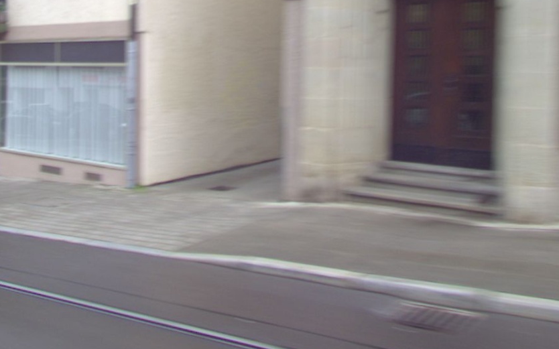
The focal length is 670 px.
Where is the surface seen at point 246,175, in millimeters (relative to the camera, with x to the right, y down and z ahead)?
(-615, 22, 12265)

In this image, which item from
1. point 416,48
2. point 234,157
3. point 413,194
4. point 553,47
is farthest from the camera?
point 234,157

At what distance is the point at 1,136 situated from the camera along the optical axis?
48.2 feet

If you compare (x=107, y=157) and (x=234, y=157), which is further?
(x=234, y=157)

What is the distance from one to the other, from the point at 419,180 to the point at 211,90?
4887 mm

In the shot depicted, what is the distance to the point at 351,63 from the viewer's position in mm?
8720

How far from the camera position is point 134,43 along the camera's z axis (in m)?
10.6

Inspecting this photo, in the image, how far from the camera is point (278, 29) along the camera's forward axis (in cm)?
1380

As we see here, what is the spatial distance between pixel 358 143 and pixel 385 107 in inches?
25.7

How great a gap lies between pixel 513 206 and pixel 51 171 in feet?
27.2

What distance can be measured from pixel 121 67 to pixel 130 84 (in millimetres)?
522

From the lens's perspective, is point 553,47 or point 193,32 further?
point 193,32

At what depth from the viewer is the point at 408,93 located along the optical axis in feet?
30.2

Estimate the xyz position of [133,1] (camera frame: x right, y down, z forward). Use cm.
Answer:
(-238, -274, 1057)

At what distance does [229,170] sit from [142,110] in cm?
254

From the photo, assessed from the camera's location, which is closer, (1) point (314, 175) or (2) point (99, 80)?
(1) point (314, 175)

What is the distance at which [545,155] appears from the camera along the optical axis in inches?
289

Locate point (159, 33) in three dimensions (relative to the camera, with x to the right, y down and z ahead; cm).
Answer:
(-202, -228, 1089)

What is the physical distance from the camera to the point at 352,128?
350 inches

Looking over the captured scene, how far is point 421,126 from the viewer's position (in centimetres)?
915

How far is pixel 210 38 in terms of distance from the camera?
39.6 ft

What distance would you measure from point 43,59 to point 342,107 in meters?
6.52

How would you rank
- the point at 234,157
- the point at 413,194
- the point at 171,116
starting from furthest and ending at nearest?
1. the point at 234,157
2. the point at 171,116
3. the point at 413,194
